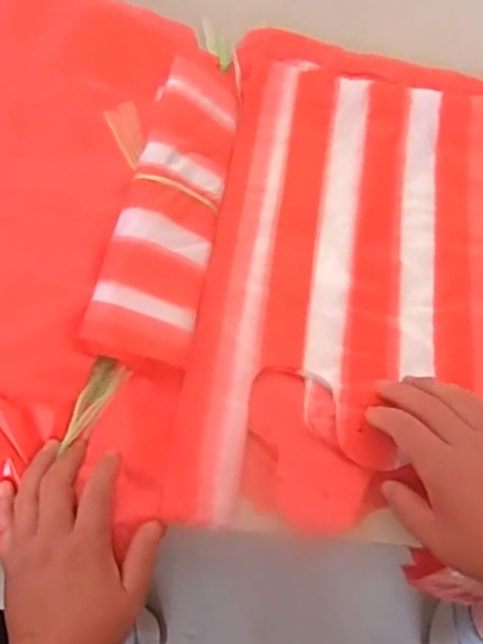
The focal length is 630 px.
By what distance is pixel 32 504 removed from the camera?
448mm

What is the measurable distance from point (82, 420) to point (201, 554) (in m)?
0.43

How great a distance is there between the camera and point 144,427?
1.622 ft

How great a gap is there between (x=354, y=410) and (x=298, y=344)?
0.227 ft

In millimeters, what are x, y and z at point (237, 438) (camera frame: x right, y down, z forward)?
(-3, 90, 500)

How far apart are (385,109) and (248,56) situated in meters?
0.15

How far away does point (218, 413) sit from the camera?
1.648 feet

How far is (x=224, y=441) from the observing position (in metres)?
0.50

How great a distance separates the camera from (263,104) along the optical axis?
0.61m

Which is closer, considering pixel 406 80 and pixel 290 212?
pixel 290 212

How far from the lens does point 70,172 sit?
0.58 meters

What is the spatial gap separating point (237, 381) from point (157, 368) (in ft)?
0.22

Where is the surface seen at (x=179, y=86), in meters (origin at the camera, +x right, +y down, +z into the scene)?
(-0.059, -0.222, 0.583)

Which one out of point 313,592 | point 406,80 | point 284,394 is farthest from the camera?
point 313,592

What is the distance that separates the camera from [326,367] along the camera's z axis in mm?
524

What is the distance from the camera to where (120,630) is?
0.44 m

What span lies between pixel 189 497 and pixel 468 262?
323 mm

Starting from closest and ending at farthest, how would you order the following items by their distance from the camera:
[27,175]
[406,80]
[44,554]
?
[44,554] < [27,175] < [406,80]

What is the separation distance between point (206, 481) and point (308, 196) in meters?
0.28

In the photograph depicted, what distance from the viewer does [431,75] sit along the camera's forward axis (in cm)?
65.8

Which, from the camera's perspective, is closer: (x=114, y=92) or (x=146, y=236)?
(x=146, y=236)

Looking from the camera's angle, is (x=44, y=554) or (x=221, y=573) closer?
(x=44, y=554)

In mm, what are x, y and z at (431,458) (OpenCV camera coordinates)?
(130, 93, 451)
